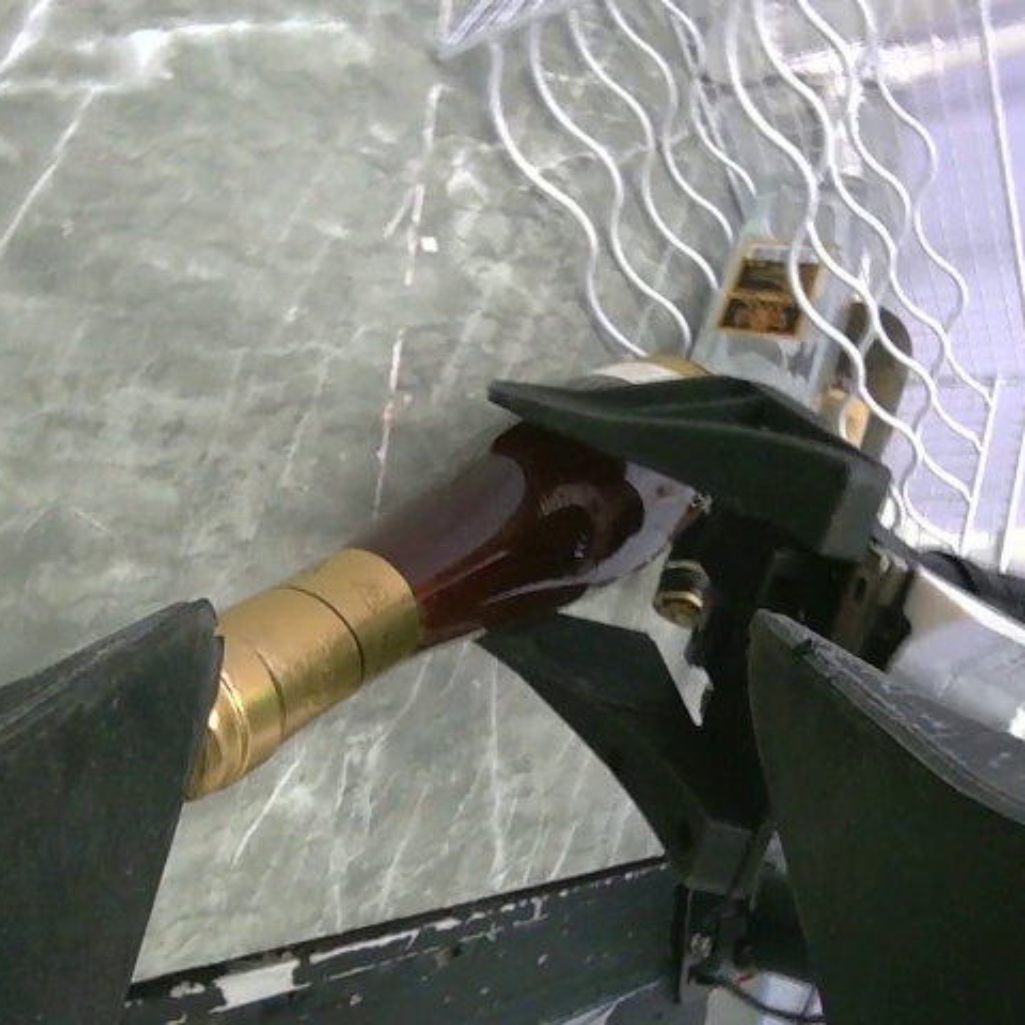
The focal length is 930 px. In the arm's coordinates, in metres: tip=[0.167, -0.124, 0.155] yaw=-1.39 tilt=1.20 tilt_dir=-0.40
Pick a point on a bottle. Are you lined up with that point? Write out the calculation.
Bottle: at (547, 517)
Spot straight below the gripper: (257, 604)
Offset right in the picture ≈ 0.091 m
Offset up in the picture ≈ 0.018 m
Picture right, in the arm's axes = (cos(yaw), sin(yaw)) = (cos(-1.39), sin(-1.39)) = (0.180, -0.984)
Picture up, in the arm's axes = (-sin(yaw), cos(yaw)) = (0.984, 0.180)
Move = offset right · picture right + offset up · picture up = 0.091 · (0.180, -0.984) + 0.018 · (0.984, 0.180) = (0.034, -0.086) m
Goal = tip + move = (0.167, -0.124) + (0.034, -0.086) = (0.201, -0.210) m
Distance to move = √(0.034² + (-0.086)²) = 0.092 m
Lined up (within 0.02 m)? 0.092 ≥ 0.02, so no
